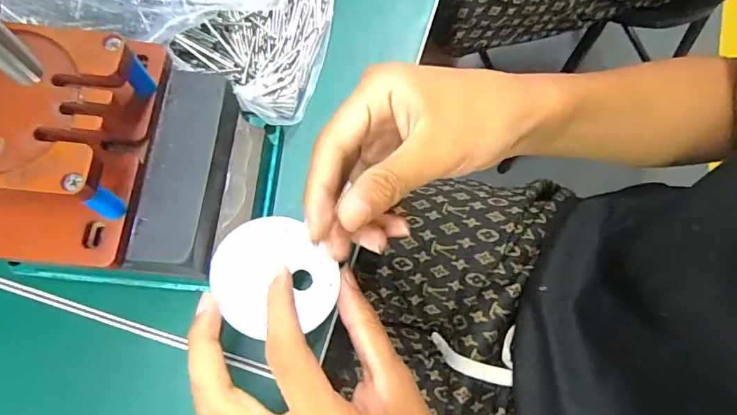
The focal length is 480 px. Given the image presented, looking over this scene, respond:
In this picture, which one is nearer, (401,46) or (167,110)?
(167,110)

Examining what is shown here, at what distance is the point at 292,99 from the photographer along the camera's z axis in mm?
299

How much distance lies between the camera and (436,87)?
22.7 cm

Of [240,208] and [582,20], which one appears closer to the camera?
[240,208]

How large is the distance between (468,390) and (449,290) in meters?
0.09

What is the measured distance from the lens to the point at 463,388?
38.3cm

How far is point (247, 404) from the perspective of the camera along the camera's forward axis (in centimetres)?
19.9

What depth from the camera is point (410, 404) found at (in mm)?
227

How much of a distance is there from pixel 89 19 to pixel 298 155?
0.465ft

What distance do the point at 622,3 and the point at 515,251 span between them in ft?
1.48

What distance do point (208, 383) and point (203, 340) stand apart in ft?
0.06

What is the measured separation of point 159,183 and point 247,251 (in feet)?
0.17

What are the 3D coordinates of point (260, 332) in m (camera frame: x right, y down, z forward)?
(-0.051, 0.059, 0.226)

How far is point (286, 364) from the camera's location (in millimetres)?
203

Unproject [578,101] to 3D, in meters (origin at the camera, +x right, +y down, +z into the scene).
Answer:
(0.116, -0.058, 0.265)

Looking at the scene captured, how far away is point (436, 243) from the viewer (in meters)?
0.44

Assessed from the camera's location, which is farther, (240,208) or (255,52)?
(255,52)

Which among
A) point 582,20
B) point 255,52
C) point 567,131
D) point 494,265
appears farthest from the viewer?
point 582,20

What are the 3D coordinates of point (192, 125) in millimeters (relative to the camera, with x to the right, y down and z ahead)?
(-86, -40, 232)

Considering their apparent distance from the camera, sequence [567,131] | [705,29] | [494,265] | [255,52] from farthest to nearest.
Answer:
[705,29], [494,265], [255,52], [567,131]

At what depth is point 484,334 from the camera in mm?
389

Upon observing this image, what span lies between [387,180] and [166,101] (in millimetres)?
117

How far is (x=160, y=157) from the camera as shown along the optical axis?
0.744 ft
